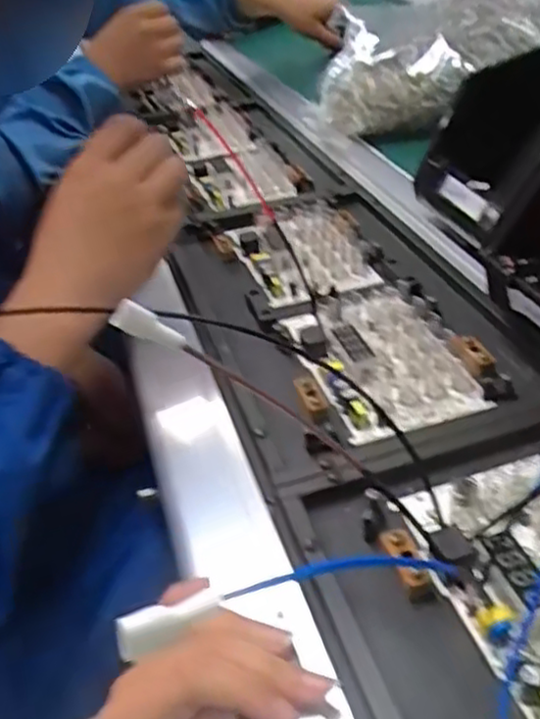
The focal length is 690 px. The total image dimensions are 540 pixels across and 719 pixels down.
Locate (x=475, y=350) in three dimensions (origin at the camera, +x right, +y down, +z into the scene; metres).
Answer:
(0.130, -0.006, 0.431)

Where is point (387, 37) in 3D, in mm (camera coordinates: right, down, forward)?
(128, -350, 742)

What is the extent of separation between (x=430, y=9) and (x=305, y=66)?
0.426 meters

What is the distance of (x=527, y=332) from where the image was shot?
1.413ft

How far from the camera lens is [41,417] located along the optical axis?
0.425 metres

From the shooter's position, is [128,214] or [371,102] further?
[371,102]

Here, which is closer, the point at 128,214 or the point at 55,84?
the point at 128,214

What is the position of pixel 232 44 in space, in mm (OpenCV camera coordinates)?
(-63, -535, 1172)

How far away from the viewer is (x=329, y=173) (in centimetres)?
68.7

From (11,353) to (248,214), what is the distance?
11.08 inches

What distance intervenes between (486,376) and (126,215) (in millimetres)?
246

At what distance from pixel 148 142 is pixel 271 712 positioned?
1.193 feet

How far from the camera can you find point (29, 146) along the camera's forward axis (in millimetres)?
851

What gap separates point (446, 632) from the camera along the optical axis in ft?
0.965

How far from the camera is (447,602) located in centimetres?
30.3

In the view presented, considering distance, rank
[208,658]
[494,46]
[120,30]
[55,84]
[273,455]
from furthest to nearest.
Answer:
[120,30]
[55,84]
[494,46]
[273,455]
[208,658]

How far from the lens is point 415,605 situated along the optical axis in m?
0.304

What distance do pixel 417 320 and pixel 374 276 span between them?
0.296ft

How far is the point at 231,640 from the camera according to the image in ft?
0.905

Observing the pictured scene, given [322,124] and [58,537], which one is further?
[322,124]

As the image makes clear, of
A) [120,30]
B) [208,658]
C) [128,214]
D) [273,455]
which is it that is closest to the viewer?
[208,658]

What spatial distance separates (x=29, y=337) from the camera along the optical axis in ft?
1.522

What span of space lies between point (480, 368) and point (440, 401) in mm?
33
